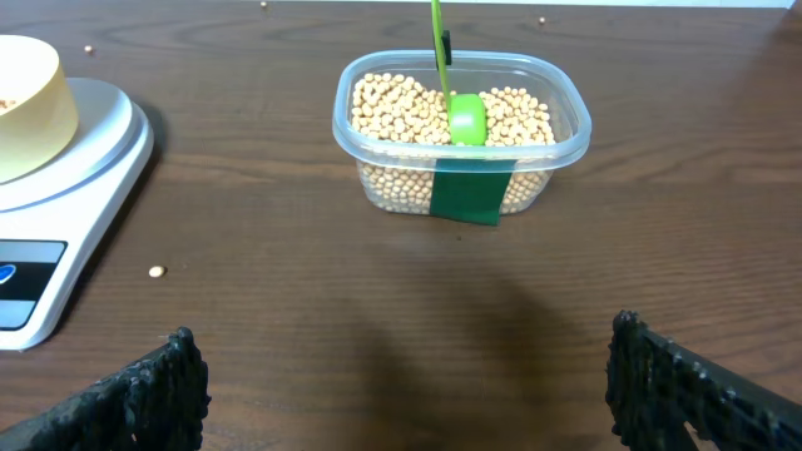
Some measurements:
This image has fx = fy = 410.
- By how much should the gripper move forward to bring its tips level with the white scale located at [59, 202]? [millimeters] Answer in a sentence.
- The forward offset of the white scale located at [59, 202] from the gripper's fingertips along the gripper's pointing direction is 169 millimeters.
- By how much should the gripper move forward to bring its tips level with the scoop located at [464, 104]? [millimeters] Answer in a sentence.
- The forward offset of the scoop located at [464, 104] from the gripper's fingertips along the gripper's pointing direction is 222 millimeters.
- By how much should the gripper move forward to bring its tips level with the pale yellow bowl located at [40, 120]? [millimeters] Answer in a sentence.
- The forward offset of the pale yellow bowl located at [40, 120] from the gripper's fingertips along the gripper's pointing direction is 173 millimeters.
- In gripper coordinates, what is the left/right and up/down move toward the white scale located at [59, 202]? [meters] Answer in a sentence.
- In the gripper's frame, pointing the fingers straight at the white scale located at [59, 202] calls for a shift of 0.220 meters left and 0.025 meters down.
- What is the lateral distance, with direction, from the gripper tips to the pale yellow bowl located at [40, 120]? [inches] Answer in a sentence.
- To line the gripper up with the pale yellow bowl located at [40, 120], it needs to move 8.5 inches left.
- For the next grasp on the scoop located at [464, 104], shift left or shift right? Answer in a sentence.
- For alignment with the scoop located at [464, 104], the direction of travel is right.
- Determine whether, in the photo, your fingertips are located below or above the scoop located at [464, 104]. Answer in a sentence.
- The fingertips appear below the scoop located at [464, 104] in the photo.
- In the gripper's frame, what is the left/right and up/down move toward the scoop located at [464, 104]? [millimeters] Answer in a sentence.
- The in-plane displacement from the gripper axis to the scoop located at [464, 104] amounts to 45 millimeters right and 29 millimeters up.
